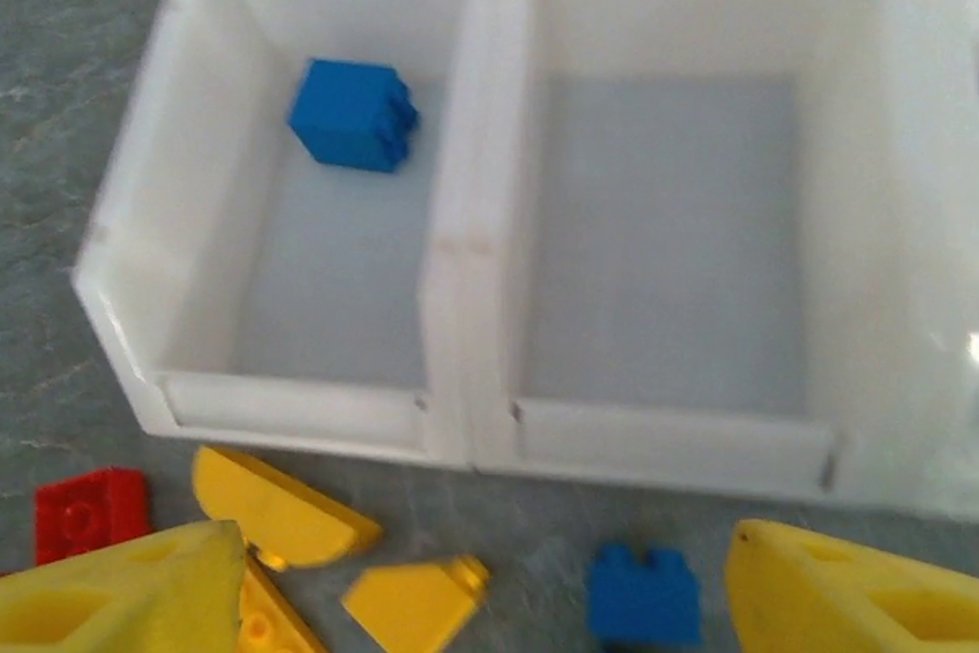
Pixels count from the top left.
Along the tool's pointing axis, how far past the tip is the yellow wedge (metres)? Return JSON. -> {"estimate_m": 0.065}
Does reaching the blue brick mean moving the hand left or right? Return JSON. -> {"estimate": "right"}
In tool terms, how much left/right and up/down until the tool tip points at the yellow wedge (metres)? Return JSON. Count right and up as positive. -> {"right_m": -0.022, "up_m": -0.093}
Gripper-frame vertical error to the blue brick (metres)? Return JSON. Positive means up. -> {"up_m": -0.081}
What is the distance between the camera and the blue brick (metres)? Return JSON. -> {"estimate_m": 0.184}
